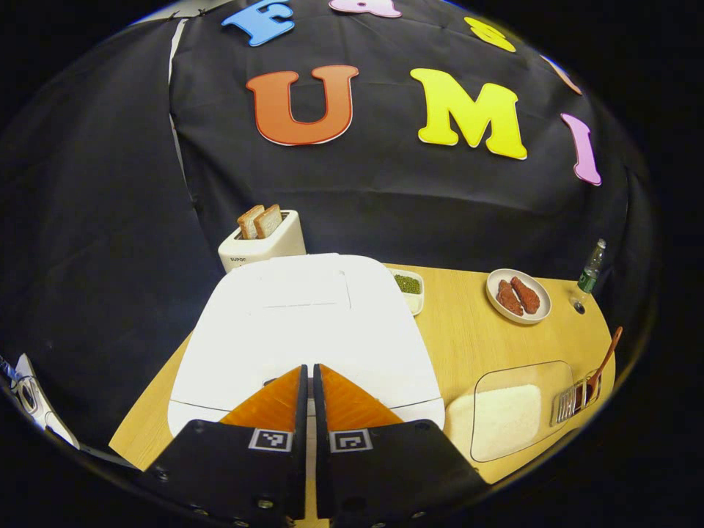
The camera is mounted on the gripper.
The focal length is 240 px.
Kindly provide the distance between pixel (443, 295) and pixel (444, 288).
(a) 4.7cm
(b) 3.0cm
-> b
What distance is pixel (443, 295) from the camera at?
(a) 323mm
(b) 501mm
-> b
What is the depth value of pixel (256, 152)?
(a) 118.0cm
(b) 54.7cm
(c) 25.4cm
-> b
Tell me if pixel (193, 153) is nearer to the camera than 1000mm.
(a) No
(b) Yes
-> b
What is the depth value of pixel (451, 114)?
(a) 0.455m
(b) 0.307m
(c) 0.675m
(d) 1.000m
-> a
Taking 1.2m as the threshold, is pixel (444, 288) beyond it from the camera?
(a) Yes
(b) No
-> b
